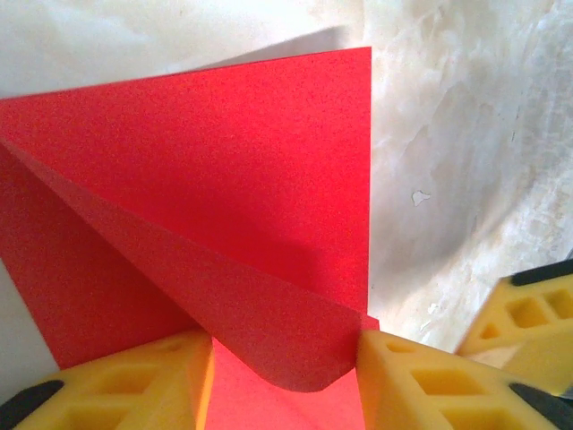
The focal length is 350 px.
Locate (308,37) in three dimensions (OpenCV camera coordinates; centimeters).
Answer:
(0.8, -4.9, 9.5)

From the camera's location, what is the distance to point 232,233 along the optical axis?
0.294ft

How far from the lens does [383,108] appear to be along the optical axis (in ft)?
0.405

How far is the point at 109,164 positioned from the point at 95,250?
0.055 ft

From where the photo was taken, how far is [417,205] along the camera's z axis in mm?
156

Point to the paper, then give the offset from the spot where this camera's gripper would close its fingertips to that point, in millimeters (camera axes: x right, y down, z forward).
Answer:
(224,179), offset (-14, -43, -10)

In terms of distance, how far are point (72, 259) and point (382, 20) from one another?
0.112m

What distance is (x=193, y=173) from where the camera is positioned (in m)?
0.079

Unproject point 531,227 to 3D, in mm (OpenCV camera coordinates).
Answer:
(214, 8, 298)

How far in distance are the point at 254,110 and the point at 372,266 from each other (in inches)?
3.32

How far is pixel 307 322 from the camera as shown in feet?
0.266

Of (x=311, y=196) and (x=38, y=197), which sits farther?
(x=311, y=196)

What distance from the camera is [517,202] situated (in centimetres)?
25.6

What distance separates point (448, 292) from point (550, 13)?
0.182 meters

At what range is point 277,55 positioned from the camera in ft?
0.293

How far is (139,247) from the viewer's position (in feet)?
0.206

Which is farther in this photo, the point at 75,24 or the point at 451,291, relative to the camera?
the point at 451,291
